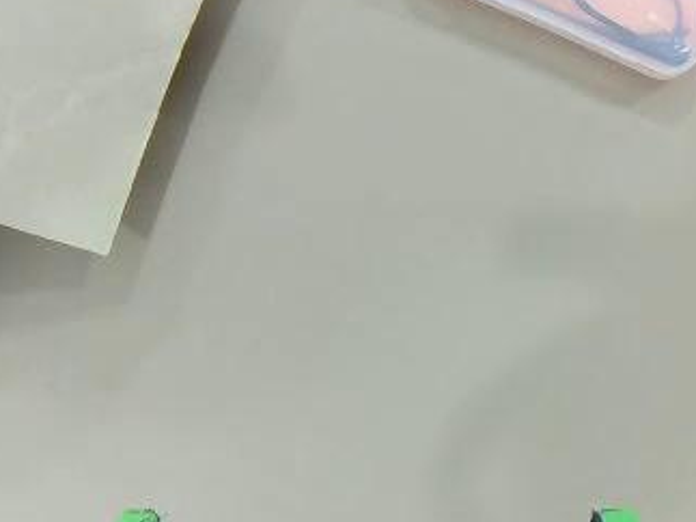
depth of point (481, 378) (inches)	14.6
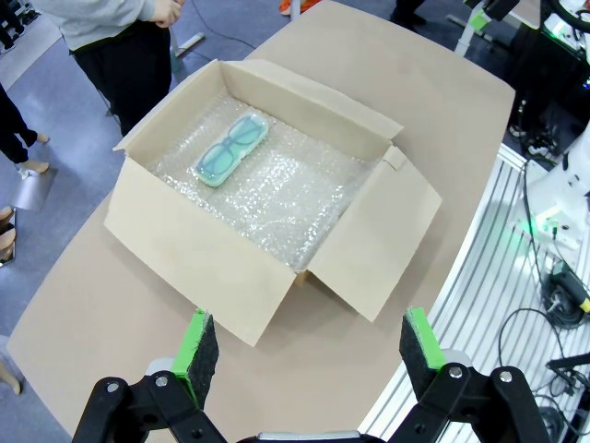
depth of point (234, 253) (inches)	17.5
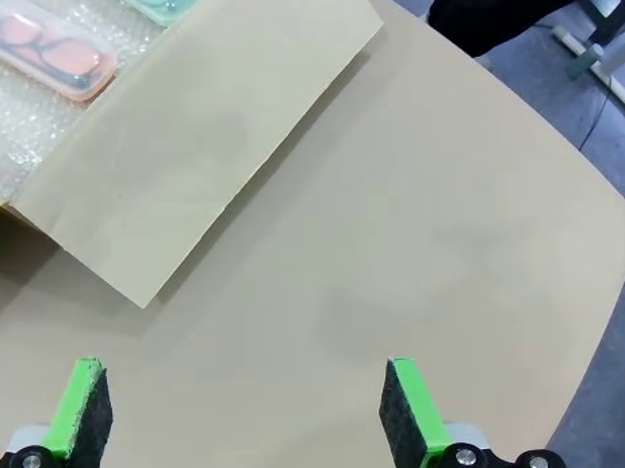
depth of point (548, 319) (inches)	17.4
